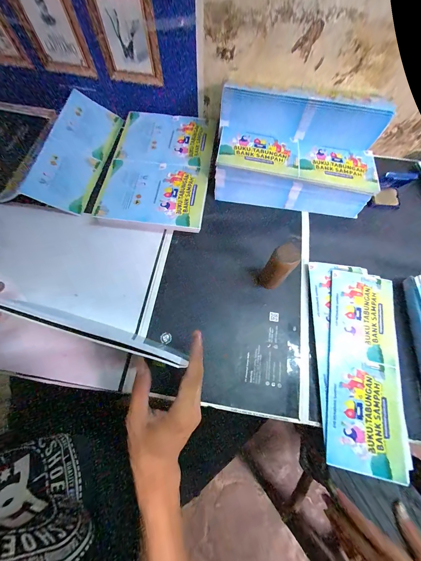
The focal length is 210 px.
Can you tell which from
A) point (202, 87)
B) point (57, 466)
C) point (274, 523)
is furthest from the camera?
point (274, 523)

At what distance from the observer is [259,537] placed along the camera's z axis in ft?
2.847

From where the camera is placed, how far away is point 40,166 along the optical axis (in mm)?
440

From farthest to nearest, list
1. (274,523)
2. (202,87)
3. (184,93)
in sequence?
(274,523) > (184,93) > (202,87)

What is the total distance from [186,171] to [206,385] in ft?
1.411

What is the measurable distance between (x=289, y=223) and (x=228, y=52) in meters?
0.373

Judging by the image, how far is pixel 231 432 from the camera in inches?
18.32

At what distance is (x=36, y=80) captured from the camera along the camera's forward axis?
53.3 cm

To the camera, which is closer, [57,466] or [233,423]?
[57,466]

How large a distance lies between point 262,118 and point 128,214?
0.320 m

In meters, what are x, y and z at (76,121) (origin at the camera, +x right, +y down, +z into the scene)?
(-0.314, -0.372, 0.498)

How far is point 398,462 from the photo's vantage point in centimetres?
30.2

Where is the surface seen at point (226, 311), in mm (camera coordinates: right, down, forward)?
(30, 60, 405)

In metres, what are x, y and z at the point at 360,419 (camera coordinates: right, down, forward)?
(0.226, 0.210, 0.320)

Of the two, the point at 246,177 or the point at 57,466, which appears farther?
the point at 246,177

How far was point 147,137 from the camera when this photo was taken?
0.507m

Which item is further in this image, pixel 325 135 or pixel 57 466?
pixel 325 135

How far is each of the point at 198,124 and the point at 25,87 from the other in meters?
0.501

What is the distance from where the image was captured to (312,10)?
1.210 ft

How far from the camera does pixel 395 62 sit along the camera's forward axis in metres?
0.415

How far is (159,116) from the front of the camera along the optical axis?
1.732 feet

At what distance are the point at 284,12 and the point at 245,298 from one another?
1.714 ft

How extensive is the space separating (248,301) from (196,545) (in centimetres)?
114.9
